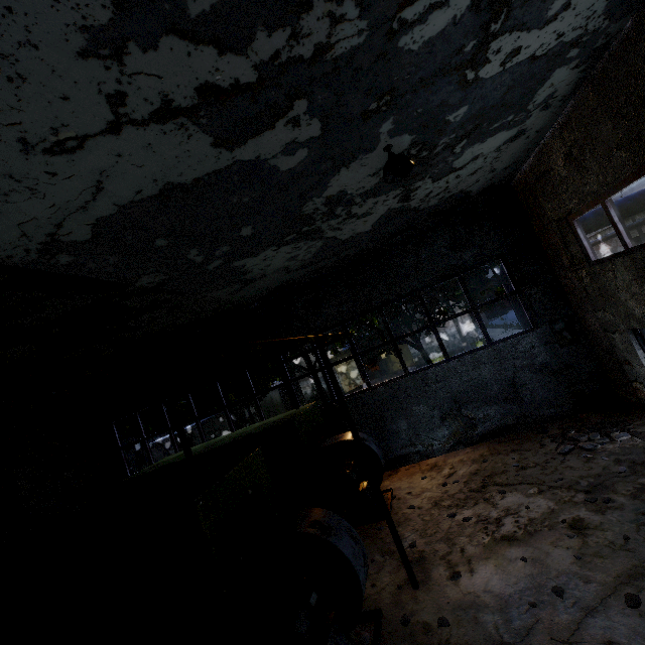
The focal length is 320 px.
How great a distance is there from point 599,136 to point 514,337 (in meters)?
5.39

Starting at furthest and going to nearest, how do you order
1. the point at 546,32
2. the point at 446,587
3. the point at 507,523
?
1. the point at 507,523
2. the point at 446,587
3. the point at 546,32

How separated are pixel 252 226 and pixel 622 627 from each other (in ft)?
24.6

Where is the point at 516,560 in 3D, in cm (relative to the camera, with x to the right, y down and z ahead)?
(310, 381, 515)

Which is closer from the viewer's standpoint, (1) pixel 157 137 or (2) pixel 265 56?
(2) pixel 265 56

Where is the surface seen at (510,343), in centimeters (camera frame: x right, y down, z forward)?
(559, 61, 959)

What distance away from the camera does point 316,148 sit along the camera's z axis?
181 inches

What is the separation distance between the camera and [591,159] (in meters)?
6.27

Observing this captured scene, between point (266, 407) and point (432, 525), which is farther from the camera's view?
point (266, 407)

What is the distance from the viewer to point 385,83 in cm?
389

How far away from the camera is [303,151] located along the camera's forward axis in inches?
179

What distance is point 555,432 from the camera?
8.63m

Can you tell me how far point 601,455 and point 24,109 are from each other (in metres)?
10.5

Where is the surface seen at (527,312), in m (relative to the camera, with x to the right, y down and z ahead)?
(6.06, -0.28, 9.52)

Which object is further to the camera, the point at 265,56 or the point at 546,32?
the point at 546,32

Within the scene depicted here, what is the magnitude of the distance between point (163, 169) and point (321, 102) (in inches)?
80.4

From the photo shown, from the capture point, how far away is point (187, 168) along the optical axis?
13.1 feet

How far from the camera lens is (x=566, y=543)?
16.7ft

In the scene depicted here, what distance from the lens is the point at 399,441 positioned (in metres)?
10.4

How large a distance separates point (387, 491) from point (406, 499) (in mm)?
859

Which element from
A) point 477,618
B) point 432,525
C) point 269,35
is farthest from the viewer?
point 432,525

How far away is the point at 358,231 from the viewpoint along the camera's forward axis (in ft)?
28.0

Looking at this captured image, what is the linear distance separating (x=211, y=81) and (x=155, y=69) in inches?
19.1
